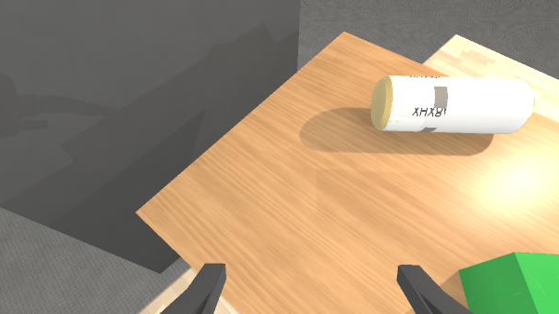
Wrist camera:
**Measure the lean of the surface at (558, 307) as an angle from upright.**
~90°

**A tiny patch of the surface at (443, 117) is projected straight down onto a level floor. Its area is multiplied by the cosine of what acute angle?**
~71°

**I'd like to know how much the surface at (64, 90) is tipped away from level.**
~90°

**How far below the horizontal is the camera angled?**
~56°

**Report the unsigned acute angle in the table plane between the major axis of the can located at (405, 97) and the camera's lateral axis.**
~3°

